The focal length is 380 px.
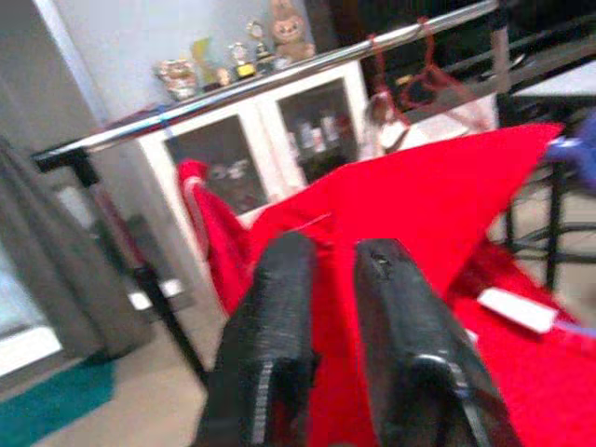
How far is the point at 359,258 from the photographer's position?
85 millimetres

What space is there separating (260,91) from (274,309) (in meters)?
0.506

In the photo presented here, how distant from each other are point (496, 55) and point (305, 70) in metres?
0.450

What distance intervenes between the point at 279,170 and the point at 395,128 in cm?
59.7

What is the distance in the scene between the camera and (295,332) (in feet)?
0.198

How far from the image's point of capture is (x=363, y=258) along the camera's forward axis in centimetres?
8.1

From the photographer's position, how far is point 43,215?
1.147 meters

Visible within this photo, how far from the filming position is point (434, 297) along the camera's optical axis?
69mm

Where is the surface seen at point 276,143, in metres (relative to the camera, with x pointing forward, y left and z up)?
(1.111, 0.075, 0.230)

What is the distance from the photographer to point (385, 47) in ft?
1.928

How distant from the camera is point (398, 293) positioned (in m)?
0.068

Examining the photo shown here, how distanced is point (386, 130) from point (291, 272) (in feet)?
1.824

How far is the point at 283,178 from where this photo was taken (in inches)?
45.43

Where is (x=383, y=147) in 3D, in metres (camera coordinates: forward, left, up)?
(0.599, -0.129, 0.118)

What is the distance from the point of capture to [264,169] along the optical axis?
44.22 inches

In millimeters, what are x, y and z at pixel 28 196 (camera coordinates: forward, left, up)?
(1117, 816, 78)
